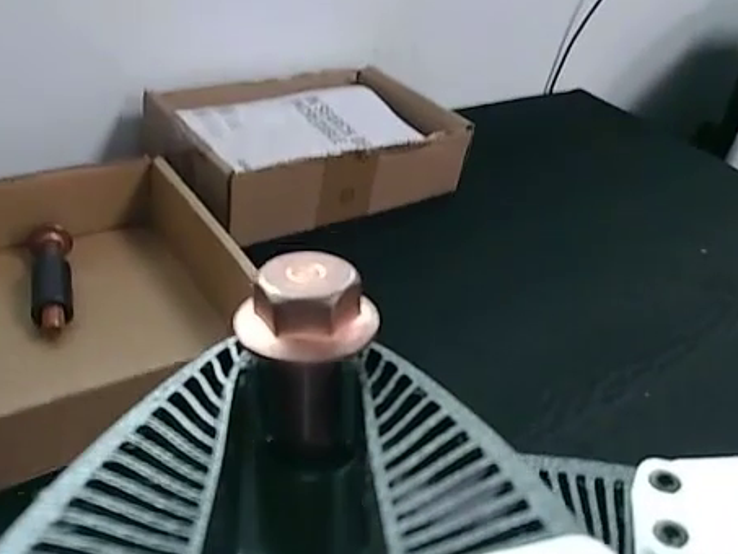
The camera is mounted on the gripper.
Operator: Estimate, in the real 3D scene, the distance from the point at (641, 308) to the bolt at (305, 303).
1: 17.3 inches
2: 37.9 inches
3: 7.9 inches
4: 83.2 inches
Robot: 1
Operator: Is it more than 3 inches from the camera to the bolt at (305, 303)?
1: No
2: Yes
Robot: 2
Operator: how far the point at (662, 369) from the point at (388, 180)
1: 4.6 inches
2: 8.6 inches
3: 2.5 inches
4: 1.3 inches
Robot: 2
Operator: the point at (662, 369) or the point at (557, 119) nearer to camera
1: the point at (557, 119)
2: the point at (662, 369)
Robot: 2
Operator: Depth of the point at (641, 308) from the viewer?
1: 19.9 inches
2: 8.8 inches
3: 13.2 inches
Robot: 1
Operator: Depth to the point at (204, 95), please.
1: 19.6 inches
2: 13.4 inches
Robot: 1
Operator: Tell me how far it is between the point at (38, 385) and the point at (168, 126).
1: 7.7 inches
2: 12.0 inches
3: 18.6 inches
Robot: 1
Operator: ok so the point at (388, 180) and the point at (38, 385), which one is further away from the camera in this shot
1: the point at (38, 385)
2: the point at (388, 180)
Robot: 2
